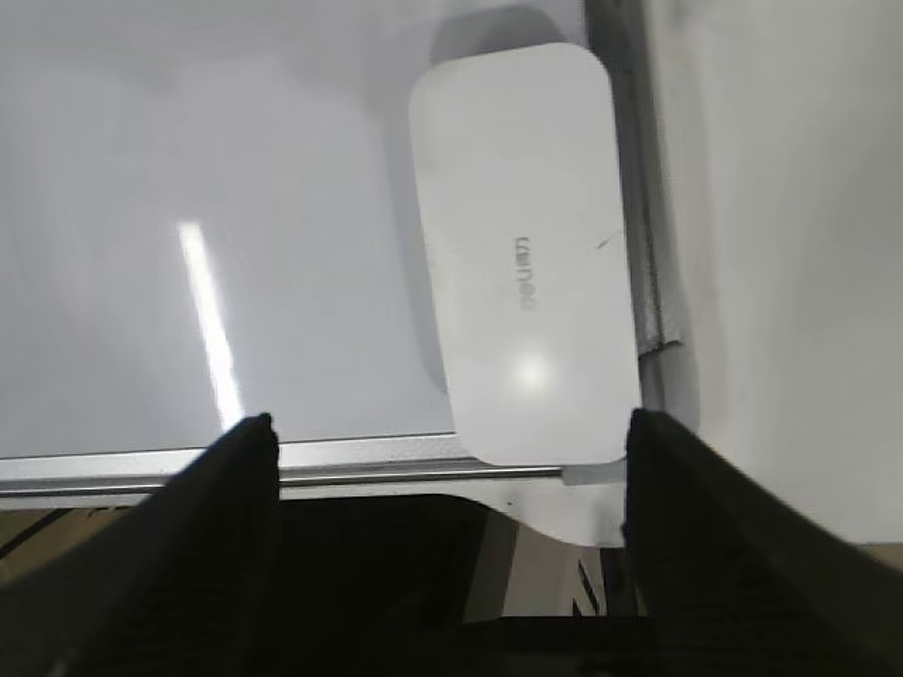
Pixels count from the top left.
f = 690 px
Measure the sideways offset of the whole eraser located at (522, 254) from the jaws. Report lengths in cm. Format: JSON Use signs: + is right.
=> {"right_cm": 2.5}
by how far is the whole eraser located at (522, 254) above or below the gripper axis in the wrist cam image
Report lengths in cm. Format: JSON Use signs: + is down.
=> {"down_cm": -0.2}
Is the whole eraser located at (522, 254) beyond where the jaws end up after a 20 centimeters advance along their pointing direction? Format: JSON
=> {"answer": false}
